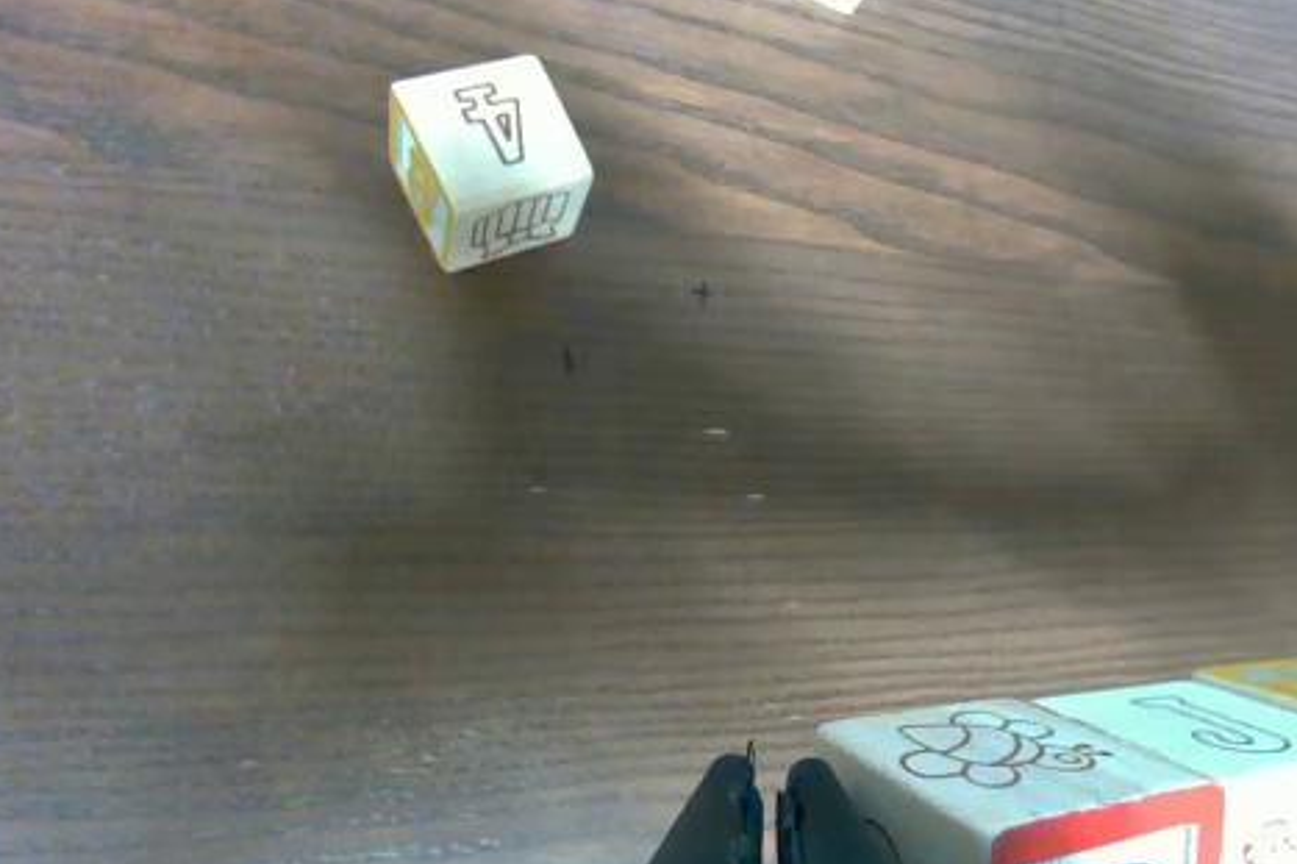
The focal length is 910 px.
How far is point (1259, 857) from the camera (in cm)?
9.4
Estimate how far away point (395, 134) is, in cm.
18.1
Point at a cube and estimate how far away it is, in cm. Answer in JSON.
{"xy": [487, 156], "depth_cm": 17.5}
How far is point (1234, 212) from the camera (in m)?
0.307
